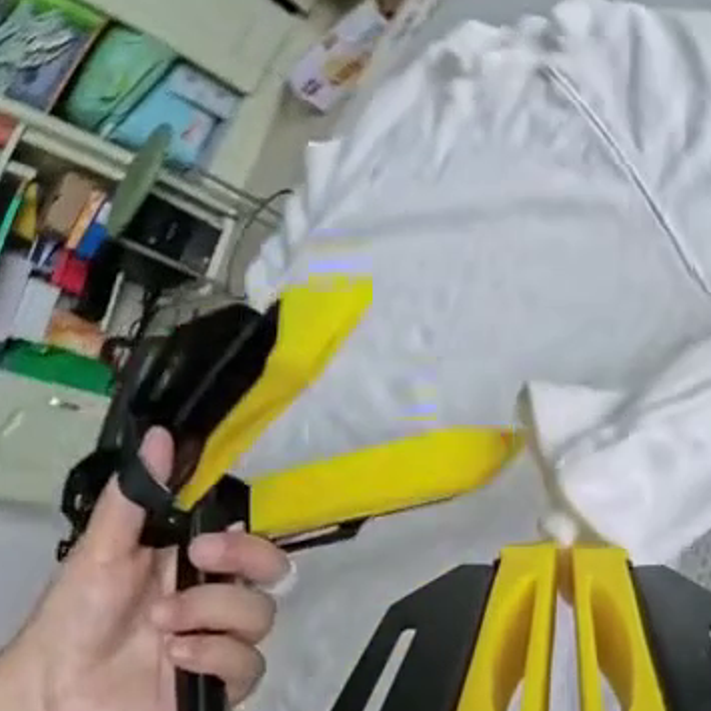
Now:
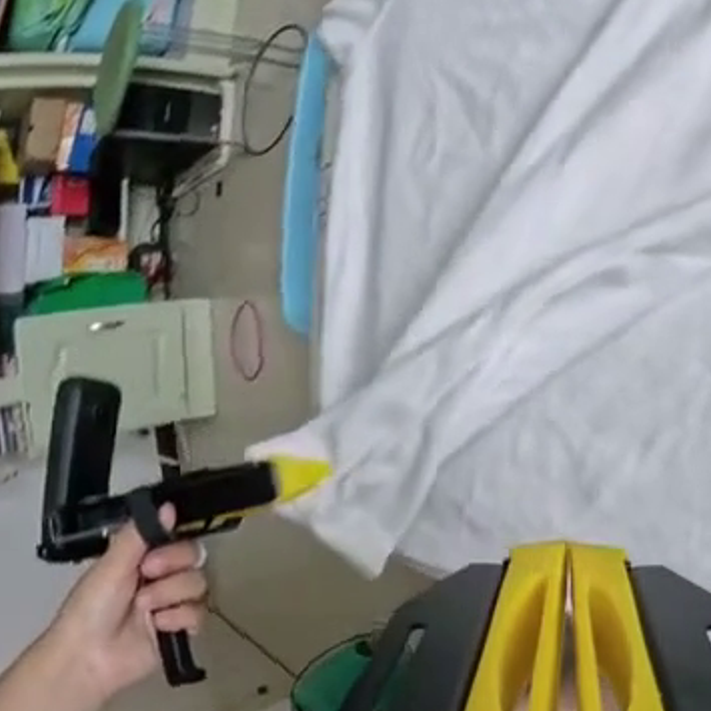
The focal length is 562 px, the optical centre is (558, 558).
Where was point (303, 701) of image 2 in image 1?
out of view
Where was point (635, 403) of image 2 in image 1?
[347, 606]
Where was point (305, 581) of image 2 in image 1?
hidden
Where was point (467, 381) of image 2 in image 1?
hidden
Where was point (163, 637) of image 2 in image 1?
moved
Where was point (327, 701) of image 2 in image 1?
out of view
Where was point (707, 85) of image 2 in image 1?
[426, 397]
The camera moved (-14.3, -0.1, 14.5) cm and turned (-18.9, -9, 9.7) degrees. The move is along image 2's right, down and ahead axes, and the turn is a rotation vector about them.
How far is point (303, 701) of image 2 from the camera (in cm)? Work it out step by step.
Match in image 1: out of view, so can't triangulate
Estimated depth: about 132.2 cm
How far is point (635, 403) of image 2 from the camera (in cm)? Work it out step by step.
Match in image 1: (347, 606)
Lens distortion: too large to triangulate
Estimated depth: about 29.2 cm
